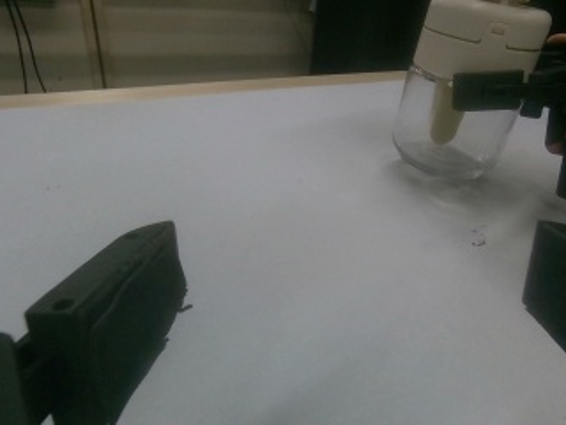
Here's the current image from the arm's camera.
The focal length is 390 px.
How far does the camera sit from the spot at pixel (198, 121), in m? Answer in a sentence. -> The distance between the lens and the spot at pixel (198, 121) is 0.351 meters.
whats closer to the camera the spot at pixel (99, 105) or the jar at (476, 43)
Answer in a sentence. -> Comparing how far the spot at pixel (99, 105) and the jar at (476, 43) are from the camera, the nearer is the jar at (476, 43).
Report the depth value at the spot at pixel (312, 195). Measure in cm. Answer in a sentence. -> The spot at pixel (312, 195) has a depth from the camera of 27.1 centimeters.
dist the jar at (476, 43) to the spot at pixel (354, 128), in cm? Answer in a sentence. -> Measured in 3D, the distance from the jar at (476, 43) to the spot at pixel (354, 128) is 16.3 centimeters.
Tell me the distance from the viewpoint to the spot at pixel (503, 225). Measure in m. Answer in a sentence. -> The camera sees the spot at pixel (503, 225) at a depth of 0.267 meters.
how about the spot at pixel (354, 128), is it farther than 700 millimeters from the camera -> Nope.
